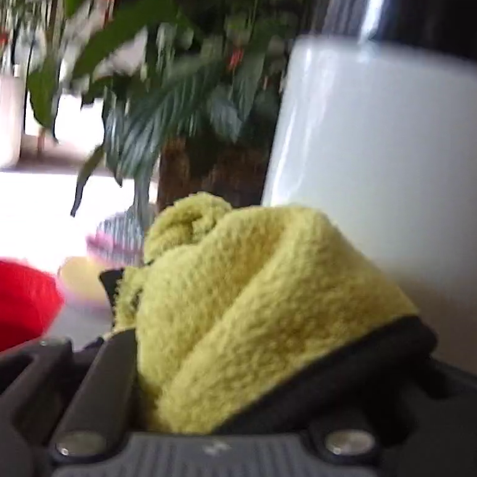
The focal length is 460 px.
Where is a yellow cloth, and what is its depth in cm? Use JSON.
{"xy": [241, 297], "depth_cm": 8.2}
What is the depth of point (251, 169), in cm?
53.2
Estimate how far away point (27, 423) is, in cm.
6.7
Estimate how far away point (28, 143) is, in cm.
251.6
